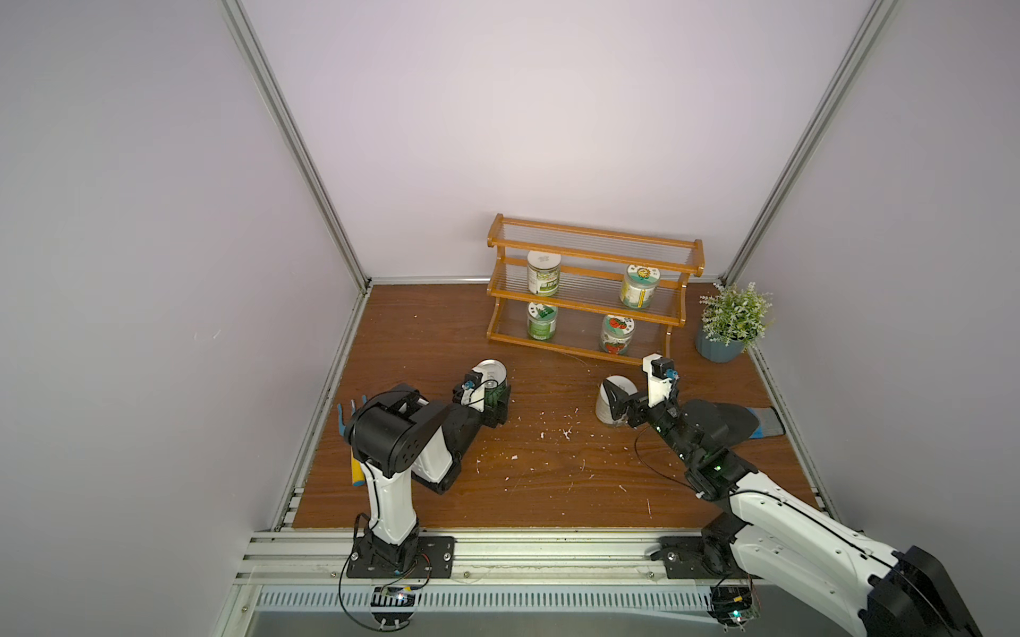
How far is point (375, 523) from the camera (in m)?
0.62
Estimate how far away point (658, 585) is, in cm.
72.3
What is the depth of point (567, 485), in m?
0.84
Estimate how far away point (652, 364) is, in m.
0.68
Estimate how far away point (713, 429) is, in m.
0.59
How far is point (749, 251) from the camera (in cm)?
113.9
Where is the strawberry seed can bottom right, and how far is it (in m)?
(615, 338), 0.987 m
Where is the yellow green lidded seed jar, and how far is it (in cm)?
(640, 285), 90.4 cm
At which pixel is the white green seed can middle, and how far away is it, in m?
(543, 267), 0.919 m
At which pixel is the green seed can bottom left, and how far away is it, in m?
(542, 318), 1.011 m
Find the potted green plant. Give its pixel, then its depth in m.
(732, 321), 0.902 m
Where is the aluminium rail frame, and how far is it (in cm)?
(496, 570), 74.0 cm
